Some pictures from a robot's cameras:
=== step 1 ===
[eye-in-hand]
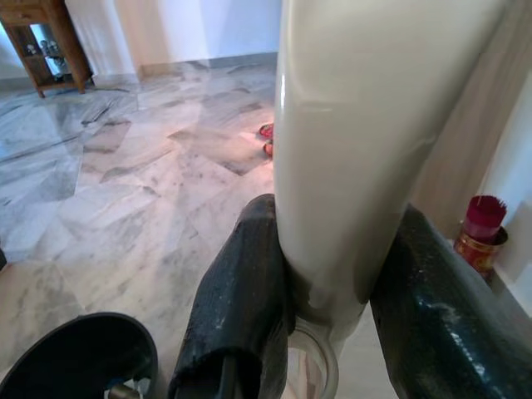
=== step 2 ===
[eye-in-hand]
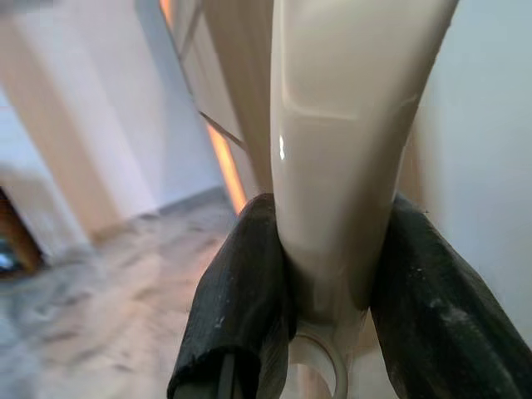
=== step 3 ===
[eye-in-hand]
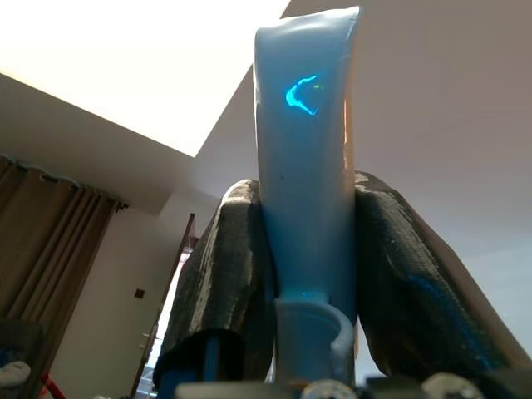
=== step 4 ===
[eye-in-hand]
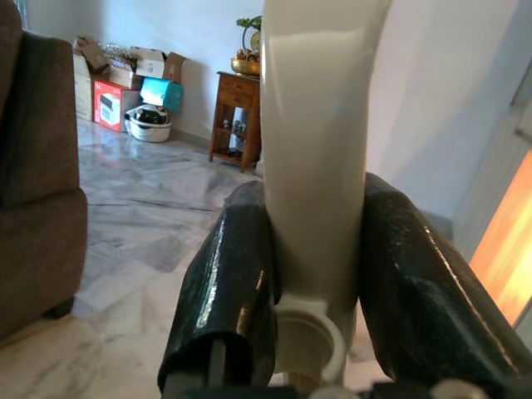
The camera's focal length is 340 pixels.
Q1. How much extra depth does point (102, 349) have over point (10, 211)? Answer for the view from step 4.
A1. 22.9 cm

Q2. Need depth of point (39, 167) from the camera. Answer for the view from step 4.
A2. 83.4 cm

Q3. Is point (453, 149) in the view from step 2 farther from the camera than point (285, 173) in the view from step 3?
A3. yes

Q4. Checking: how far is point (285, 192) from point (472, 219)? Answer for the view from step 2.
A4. 93.5 cm

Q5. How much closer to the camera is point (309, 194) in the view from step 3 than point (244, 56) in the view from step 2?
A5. 74.7 cm

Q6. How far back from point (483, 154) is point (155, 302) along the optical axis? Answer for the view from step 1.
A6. 16.5 cm

